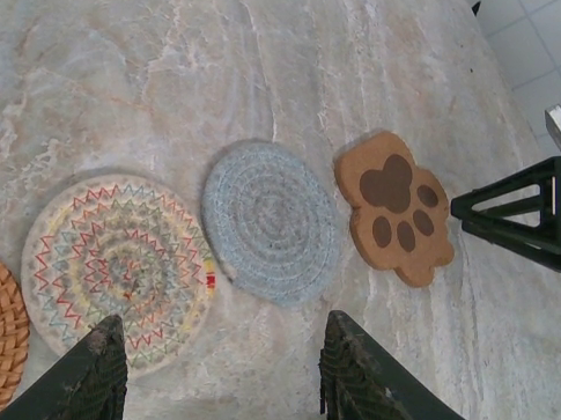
Suppose a toy car drives from the wooden coaster at (398, 199) straight to the photo's right side. Does it have to cross the middle of the photo?
(a) no
(b) yes
Answer: (a)
If the image centre were the origin and the x-axis pointed right, would the wooden coaster at (398, 199)'s x value be negative or positive?
(a) negative
(b) positive
Answer: (b)
